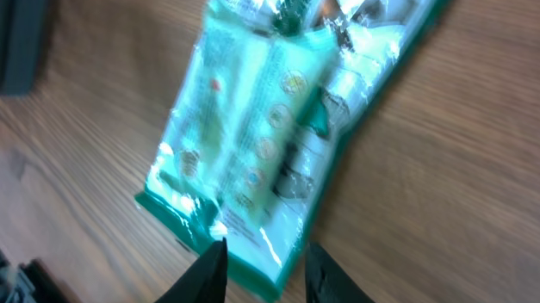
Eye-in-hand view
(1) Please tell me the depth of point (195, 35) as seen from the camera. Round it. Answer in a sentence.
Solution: The camera is separated from point (195, 35) by 22 centimetres.
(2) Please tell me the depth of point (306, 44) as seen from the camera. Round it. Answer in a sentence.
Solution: The camera is separated from point (306, 44) by 14 centimetres.
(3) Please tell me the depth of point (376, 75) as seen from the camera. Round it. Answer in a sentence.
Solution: The camera is separated from point (376, 75) by 14 centimetres.
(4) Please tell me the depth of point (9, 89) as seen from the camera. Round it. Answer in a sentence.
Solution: The camera is separated from point (9, 89) by 32 centimetres.
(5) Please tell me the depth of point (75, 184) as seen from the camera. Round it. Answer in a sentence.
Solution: The camera is separated from point (75, 184) by 31 centimetres.
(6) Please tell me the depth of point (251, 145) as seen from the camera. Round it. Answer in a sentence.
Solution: The camera is separated from point (251, 145) by 16 centimetres.
